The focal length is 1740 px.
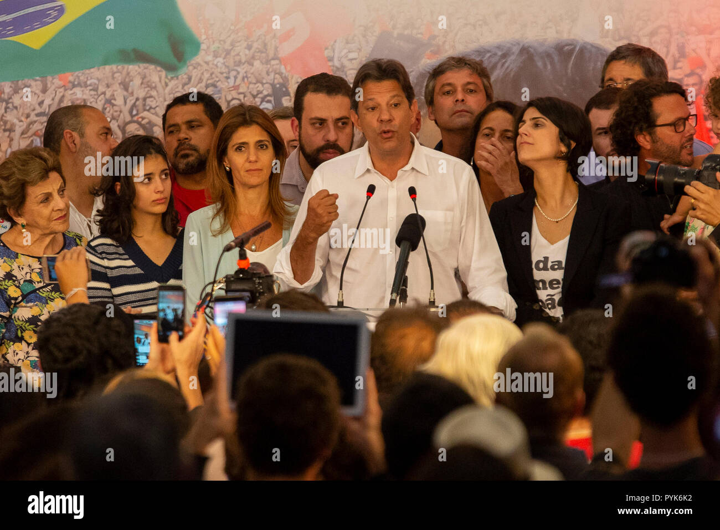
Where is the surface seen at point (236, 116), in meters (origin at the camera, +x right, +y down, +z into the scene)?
(-0.59, -0.71, 8.27)

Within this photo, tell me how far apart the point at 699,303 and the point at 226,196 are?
3444 mm

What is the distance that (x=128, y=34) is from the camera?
10.4m

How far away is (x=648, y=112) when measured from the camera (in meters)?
8.16

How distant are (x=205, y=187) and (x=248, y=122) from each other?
1.08 m

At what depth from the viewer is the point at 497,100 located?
9125 mm

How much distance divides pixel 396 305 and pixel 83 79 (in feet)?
14.8

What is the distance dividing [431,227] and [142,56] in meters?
3.17

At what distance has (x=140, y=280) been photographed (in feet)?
26.5

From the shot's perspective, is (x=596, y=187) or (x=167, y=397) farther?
(x=596, y=187)

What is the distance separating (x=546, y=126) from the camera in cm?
786

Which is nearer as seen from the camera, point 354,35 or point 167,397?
point 167,397

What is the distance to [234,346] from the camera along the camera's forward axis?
15.6 feet

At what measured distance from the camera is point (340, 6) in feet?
33.2

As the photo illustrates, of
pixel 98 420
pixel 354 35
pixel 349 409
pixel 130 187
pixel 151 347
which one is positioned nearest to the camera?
pixel 98 420

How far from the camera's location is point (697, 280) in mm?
5027

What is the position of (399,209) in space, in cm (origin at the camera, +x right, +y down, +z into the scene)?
(18, -25, 797)

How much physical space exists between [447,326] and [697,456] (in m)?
1.49

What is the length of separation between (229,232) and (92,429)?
4567 millimetres

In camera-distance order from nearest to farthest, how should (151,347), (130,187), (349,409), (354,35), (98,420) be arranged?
(98,420) < (349,409) < (151,347) < (130,187) < (354,35)

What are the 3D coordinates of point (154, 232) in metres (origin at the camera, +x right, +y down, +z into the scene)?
(-1.00, -0.16, 8.43)

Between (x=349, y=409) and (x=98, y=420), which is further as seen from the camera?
(x=349, y=409)

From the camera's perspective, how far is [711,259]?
17.5 ft
